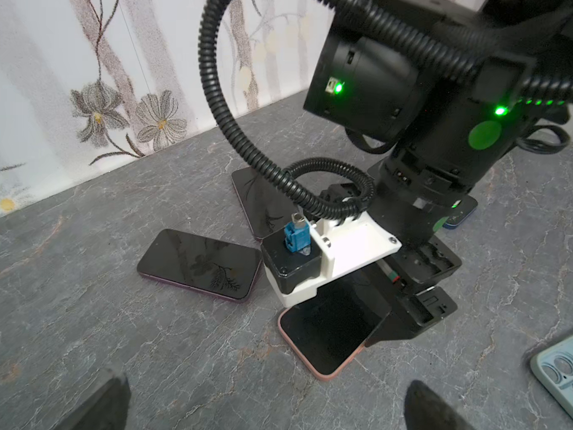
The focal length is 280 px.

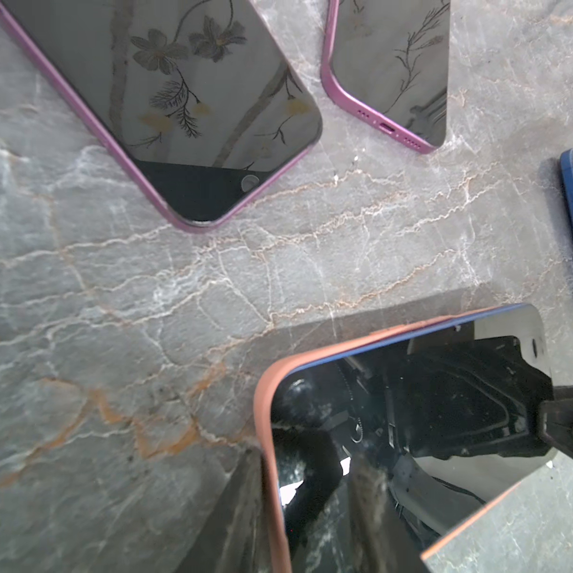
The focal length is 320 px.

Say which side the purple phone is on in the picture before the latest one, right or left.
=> left
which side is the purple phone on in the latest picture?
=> right
